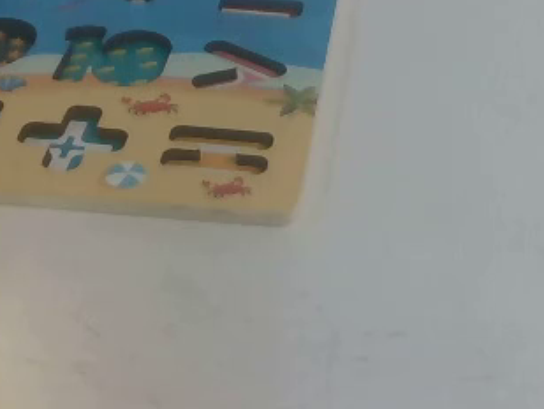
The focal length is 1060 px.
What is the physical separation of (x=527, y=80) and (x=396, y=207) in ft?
0.290

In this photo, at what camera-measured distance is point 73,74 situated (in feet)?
1.295

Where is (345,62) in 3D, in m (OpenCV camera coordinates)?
(0.028, -0.053, 0.401)

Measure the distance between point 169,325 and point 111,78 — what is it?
126 millimetres

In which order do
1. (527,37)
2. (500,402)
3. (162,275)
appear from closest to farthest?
(500,402) < (162,275) < (527,37)

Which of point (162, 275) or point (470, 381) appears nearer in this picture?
point (470, 381)

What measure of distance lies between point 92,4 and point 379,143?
0.466ft

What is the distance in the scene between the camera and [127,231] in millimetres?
331

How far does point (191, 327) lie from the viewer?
0.298 metres

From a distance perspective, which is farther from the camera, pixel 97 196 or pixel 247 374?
pixel 97 196

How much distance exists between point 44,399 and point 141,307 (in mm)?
39

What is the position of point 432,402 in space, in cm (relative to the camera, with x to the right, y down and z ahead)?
(4.2, 5.2, 27.4)

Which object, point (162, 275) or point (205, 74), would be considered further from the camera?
point (205, 74)

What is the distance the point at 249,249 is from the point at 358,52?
11.7cm

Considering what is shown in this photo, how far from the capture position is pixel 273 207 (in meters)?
0.334

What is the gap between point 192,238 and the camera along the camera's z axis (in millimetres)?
327

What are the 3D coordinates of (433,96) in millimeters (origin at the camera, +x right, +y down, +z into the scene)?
(58, -39, 382)

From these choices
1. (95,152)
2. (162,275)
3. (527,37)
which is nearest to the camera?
(162,275)

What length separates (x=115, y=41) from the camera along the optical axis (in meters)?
0.411

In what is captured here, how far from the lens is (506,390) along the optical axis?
0.905 ft

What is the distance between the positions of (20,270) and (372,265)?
0.104 meters

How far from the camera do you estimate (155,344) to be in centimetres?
29.4

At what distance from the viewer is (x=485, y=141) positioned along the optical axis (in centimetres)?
36.0
